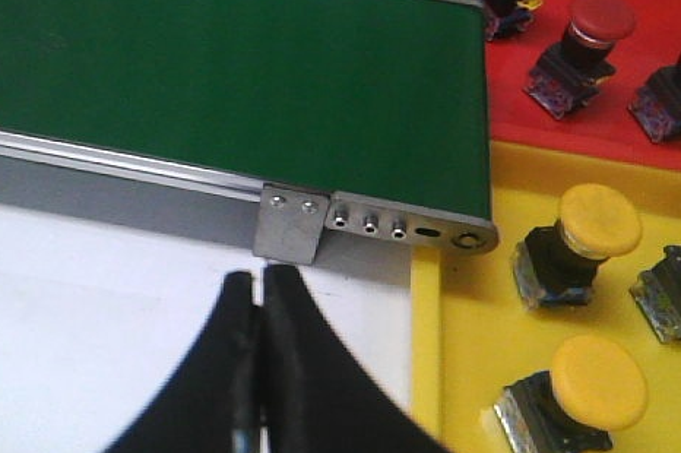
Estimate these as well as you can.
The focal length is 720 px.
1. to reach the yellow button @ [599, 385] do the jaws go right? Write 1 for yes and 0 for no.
1
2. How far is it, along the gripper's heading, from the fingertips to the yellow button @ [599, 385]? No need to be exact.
About 14cm
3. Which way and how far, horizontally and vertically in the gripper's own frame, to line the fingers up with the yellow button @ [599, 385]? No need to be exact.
13cm right, 12cm down
